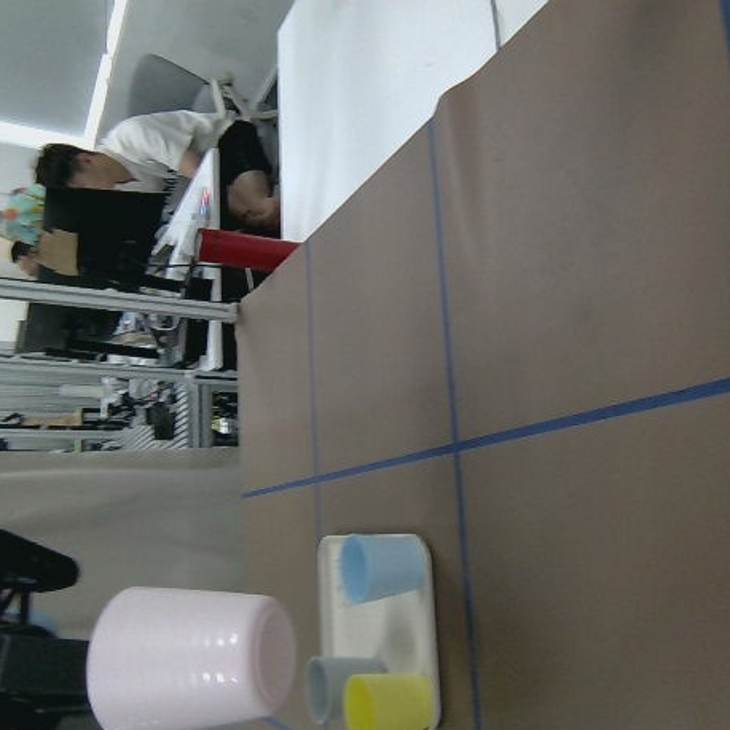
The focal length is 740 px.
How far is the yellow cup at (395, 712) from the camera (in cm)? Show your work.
Real size ~ 9.8 cm
Opposite edges: (345, 712), (432, 712)
Size in the image = 432 - 345 = 87 px
Distance = focal length * real size / size in the image = 740 * 9.8 / 87 = 83.4 cm
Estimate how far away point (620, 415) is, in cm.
59.4
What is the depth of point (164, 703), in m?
0.41
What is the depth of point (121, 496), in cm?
191.6
